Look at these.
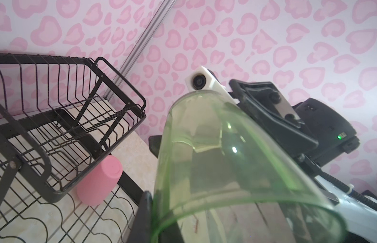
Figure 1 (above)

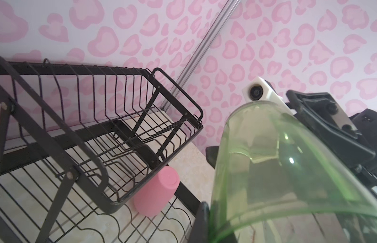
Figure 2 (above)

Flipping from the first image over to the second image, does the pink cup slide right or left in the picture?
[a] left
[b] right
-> b
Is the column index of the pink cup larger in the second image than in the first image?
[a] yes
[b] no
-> a
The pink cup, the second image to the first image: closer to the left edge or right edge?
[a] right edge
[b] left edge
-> b
